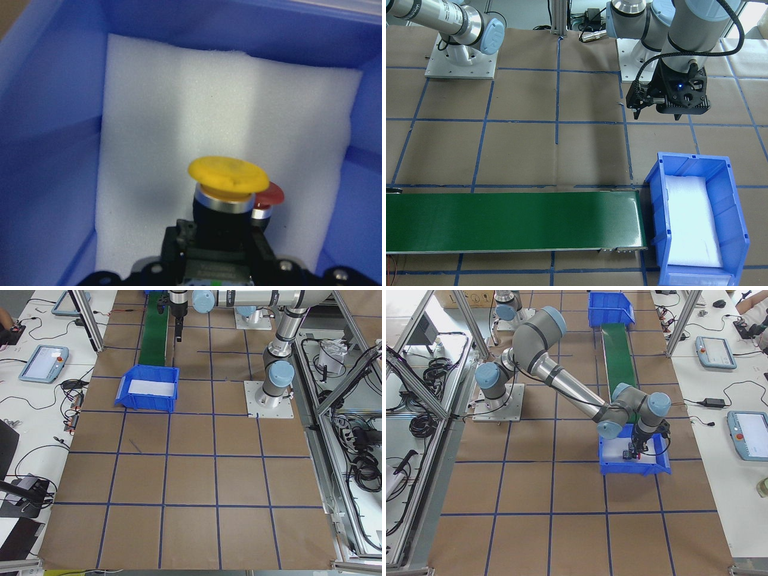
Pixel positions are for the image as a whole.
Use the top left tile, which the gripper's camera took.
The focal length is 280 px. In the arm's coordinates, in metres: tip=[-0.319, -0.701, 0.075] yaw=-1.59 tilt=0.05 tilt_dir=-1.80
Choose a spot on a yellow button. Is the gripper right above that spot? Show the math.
Yellow button: at (228, 175)
Spot straight below the gripper: (212, 242)
Offset right in the picture ≈ 0.007 m
Offset up in the picture ≈ 0.042 m
Picture right, in the arm's axes = (cos(yaw), sin(yaw)) = (cos(-1.59), sin(-1.59)) = (-0.019, -1.000)
Picture up, in the arm's axes = (-sin(yaw), cos(yaw)) = (1.000, -0.019)
Move = offset right · picture right + offset up · picture up = 0.007 · (-0.019, -1.000) + 0.042 · (1.000, -0.019) = (0.042, -0.008) m
Goal = tip + move = (-0.319, -0.701) + (0.042, -0.008) = (-0.277, -0.709) m
Distance to move = √(0.042² + (-0.008)²) = 0.043 m
Lined up (within 0.02 m)? 0.043 ≥ 0.02, so no
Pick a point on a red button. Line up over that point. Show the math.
Red button: at (270, 196)
Spot straight below the gripper: (212, 242)
Offset right in the picture ≈ 0.039 m
Offset up in the picture ≈ 0.021 m
Picture right, in the arm's axes = (cos(yaw), sin(yaw)) = (cos(-1.59), sin(-1.59)) = (-0.019, -1.000)
Picture up, in the arm's axes = (-sin(yaw), cos(yaw)) = (1.000, -0.019)
Move = offset right · picture right + offset up · picture up = 0.039 · (-0.019, -1.000) + 0.021 · (1.000, -0.019) = (0.020, -0.039) m
Goal = tip + move = (-0.319, -0.701) + (0.020, -0.039) = (-0.299, -0.740) m
Distance to move = √(0.020² + (-0.039)²) = 0.044 m
Lined up already (within 0.02 m)? 0.044 ≥ 0.02, so no
